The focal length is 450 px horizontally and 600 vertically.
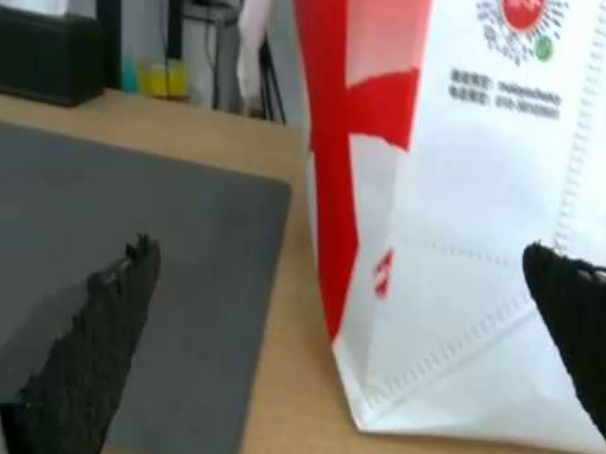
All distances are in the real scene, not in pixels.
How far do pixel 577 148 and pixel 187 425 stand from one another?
0.245m

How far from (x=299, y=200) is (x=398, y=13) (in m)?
0.350

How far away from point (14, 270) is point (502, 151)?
1.152ft

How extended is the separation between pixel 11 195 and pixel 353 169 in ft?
1.189

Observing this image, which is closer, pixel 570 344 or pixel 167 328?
pixel 570 344

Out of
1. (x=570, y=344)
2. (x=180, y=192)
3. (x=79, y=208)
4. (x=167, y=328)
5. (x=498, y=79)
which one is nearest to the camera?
(x=570, y=344)

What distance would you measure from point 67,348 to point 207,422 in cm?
20.2

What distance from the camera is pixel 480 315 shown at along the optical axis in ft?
0.829

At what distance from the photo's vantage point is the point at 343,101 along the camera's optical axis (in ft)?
0.869

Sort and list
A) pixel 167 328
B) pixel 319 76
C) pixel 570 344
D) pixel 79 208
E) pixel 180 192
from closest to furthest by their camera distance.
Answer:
pixel 570 344, pixel 319 76, pixel 167 328, pixel 79 208, pixel 180 192

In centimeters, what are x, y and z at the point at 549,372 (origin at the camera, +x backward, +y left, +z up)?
(-25.8, -14.5, -6.4)

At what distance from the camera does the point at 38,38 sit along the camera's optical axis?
67.9 cm

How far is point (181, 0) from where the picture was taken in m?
1.461

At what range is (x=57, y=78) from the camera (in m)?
0.696

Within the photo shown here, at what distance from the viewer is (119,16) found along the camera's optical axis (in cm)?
96.5

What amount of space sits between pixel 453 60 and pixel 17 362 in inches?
8.28

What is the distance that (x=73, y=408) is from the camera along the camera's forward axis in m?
0.085

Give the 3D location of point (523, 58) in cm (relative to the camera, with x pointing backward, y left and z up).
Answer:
(-22.4, -10.9, 6.2)

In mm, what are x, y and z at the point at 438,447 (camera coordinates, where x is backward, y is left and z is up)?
(-277, -85, -105)

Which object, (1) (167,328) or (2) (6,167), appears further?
(2) (6,167)

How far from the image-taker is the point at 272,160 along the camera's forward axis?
2.220ft

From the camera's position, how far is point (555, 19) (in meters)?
0.220
